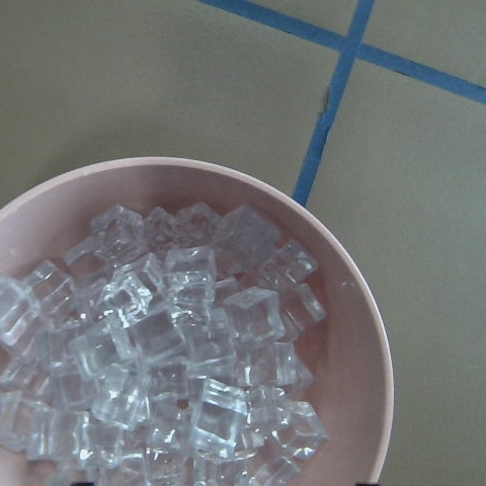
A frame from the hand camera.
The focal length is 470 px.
The ice at (x=252, y=308) width?

2.3 centimetres

Give the depth of the ice at (x=252, y=308) relative to the camera.
A: 23.4 centimetres B: 3.1 centimetres C: 12.0 centimetres D: 6.1 centimetres

A

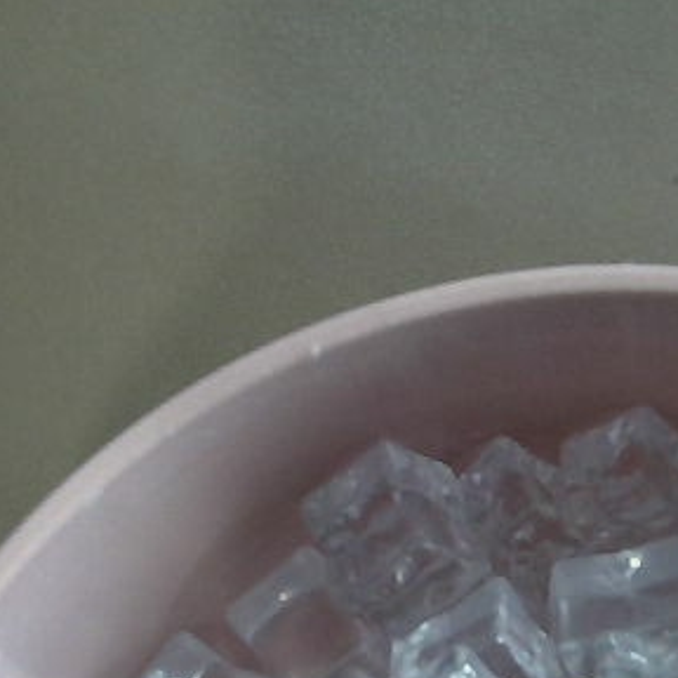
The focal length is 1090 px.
Give the depth of the ice at (x=387, y=523) relative to the camera.
A: 18.6 centimetres B: 6.6 centimetres C: 31.3 centimetres D: 11.1 centimetres

A

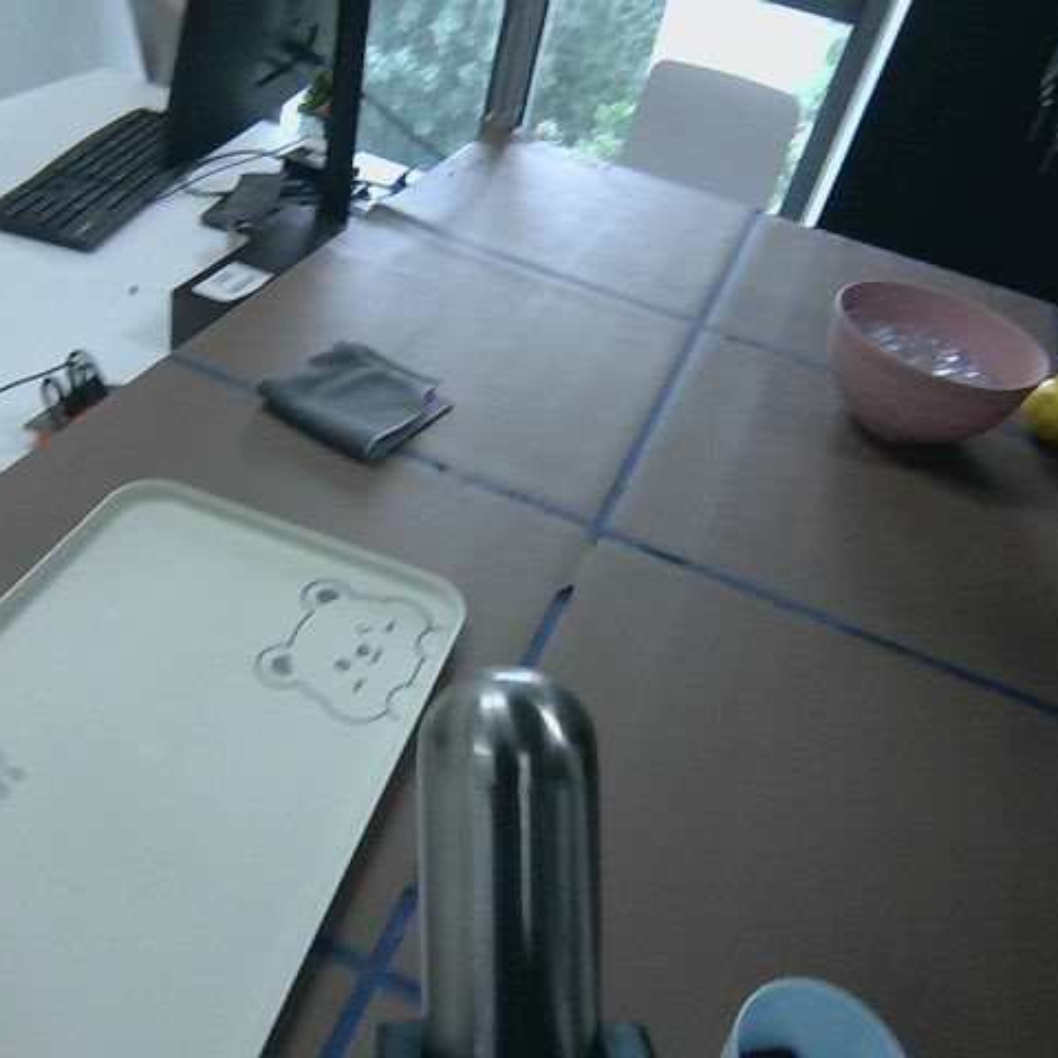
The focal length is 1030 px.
Give the depth of the pink bowl relative to the camera.
A: 85.7 centimetres B: 34.2 centimetres C: 54.2 centimetres

A

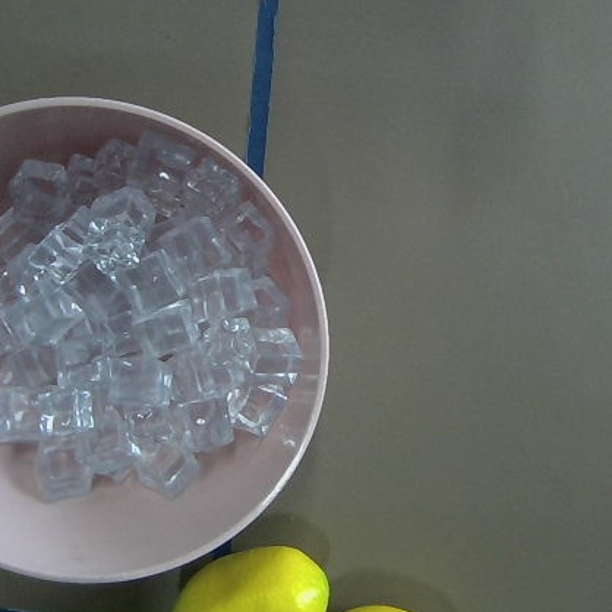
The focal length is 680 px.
Give the depth of the ice at (x=63, y=472) relative to the camera.
A: 20.9 centimetres B: 32.8 centimetres C: 51.6 centimetres

B

